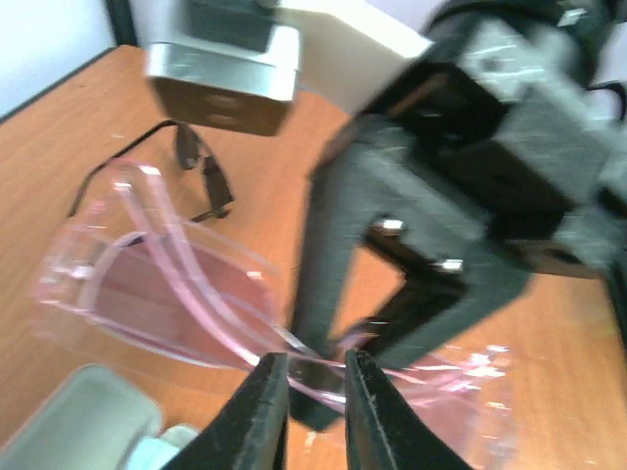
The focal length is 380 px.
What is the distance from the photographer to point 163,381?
0.935 feet

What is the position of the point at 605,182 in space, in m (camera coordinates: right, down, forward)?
(0.064, -0.012, 0.083)

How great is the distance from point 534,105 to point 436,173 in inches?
1.12

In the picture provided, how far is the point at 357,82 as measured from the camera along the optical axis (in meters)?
0.118

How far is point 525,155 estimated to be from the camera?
0.081 m

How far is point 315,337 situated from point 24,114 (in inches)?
20.91

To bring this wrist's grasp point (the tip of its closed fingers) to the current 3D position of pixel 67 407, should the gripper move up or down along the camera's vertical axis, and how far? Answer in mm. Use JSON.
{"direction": "down", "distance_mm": 71}

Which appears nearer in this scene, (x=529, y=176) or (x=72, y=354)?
(x=529, y=176)

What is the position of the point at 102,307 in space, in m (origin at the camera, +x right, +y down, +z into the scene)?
(-0.054, 0.019, 0.099)

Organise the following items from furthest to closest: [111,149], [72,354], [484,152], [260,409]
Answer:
[111,149] → [72,354] → [484,152] → [260,409]

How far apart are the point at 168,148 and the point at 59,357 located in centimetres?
25.9

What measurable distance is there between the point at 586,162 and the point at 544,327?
0.333m

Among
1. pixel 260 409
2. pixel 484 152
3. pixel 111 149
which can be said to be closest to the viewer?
pixel 260 409

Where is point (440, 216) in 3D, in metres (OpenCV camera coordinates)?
(0.035, -0.005, 0.103)

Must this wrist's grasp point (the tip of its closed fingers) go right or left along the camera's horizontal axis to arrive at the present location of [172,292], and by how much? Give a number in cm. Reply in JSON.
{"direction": "left", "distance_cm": 3.8}

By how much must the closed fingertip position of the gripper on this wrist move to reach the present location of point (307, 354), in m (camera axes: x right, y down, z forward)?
(-0.002, -0.001, 0.013)

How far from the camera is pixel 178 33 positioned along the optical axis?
96mm

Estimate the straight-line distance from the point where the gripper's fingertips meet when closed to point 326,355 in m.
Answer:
0.015

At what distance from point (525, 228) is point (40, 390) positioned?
1.056ft

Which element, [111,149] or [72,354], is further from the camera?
[111,149]

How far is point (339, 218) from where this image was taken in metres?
0.101

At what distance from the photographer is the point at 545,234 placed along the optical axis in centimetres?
9.0

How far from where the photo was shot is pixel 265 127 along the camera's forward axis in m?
0.124

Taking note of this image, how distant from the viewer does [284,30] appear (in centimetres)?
10.2

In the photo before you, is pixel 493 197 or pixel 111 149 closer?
pixel 493 197

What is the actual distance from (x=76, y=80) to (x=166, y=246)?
21.68 inches

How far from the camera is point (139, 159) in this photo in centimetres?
43.6
